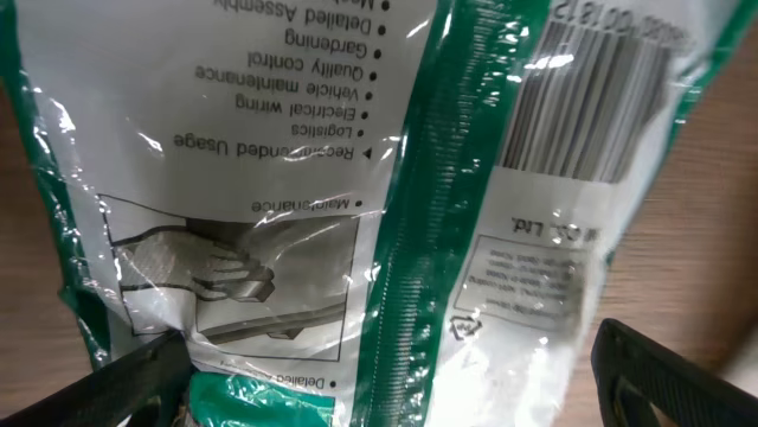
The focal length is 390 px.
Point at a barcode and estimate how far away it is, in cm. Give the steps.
Position in the image: (590, 90)
Edge pixels: (569, 176), (605, 33)
Apparent size = sqrt((605 - 569)^2 + (176 - 33)^2) = 147 px
Actual size ≈ 3.2 cm
Distance = focal length * actual size / apparent size = 390 * 3.2 / 147 = 8.5 cm
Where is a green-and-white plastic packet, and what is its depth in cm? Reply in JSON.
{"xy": [251, 128], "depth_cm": 8.0}
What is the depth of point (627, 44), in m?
0.086
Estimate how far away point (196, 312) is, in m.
0.089
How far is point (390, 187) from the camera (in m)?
0.089
